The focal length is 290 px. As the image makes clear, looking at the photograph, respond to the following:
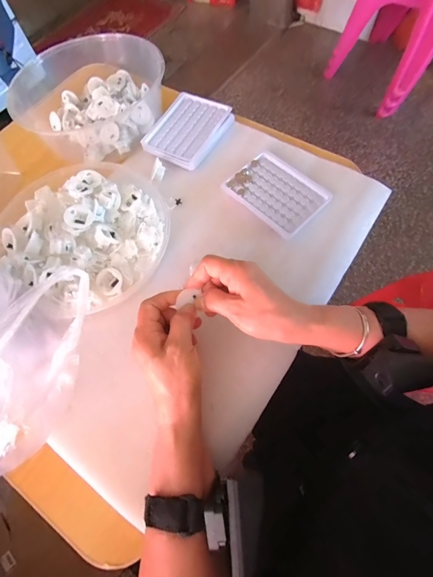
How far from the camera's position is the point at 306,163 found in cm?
44.8

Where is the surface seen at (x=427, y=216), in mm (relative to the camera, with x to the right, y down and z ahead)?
(893, -305, 1236)

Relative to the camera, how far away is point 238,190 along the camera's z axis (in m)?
0.42

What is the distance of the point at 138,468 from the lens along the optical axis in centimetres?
29.0

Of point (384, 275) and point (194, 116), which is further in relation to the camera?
point (384, 275)

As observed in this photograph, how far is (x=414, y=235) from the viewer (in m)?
1.21

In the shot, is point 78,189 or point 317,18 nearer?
point 78,189

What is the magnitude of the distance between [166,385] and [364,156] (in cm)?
131.9

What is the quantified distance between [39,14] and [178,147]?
2.45 meters

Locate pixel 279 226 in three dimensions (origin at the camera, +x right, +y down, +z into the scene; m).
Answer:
(0.084, -0.083, 0.393)

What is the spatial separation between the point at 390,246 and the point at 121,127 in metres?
1.11

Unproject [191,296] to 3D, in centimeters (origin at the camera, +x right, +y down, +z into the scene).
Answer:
(-2.7, 0.9, 31.7)

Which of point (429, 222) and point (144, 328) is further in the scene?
point (429, 222)

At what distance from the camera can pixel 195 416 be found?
0.27 metres

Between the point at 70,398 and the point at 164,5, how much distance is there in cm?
254.3

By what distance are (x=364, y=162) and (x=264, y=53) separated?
804mm

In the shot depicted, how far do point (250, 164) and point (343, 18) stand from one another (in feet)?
6.91

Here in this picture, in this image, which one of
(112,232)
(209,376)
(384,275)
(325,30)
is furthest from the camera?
(325,30)

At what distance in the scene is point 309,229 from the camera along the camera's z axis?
390 mm

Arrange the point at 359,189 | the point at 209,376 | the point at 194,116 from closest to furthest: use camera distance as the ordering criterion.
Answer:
1. the point at 209,376
2. the point at 359,189
3. the point at 194,116

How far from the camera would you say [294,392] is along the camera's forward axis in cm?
43.4

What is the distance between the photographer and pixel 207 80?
62.31 inches

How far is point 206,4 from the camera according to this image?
1.99m
